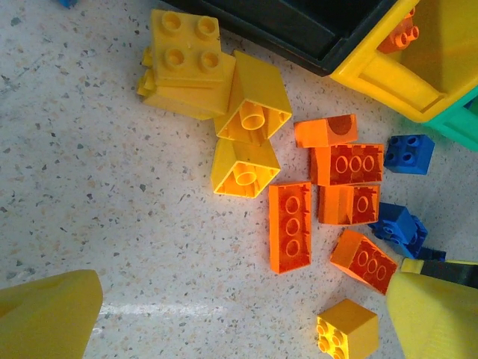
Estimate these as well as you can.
> Sliding the yellow brick at column 187, row 44 straight sideways in the image until it meets the blue brick at column 408, row 152, which direction would it travel: right or left?
right
> Pushing the yellow brick at column 187, row 44 in a straight line until it touches the yellow lego at column 259, row 106: which way does the yellow brick at column 187, row 44 travel in the camera's view, left or right?
right
> Scanning the photo from left to right, which object comes up first: the yellow lego at column 259, row 106 or the blue brick at column 408, row 152?
the yellow lego
> Relative to the yellow bin at column 419, row 80, is steering to the right a move toward or away from it?
toward
> Suppose a robot drags the yellow bin at column 419, row 80 a little to the right. Relative to the image, is that away from the centre or toward the centre?
away from the centre
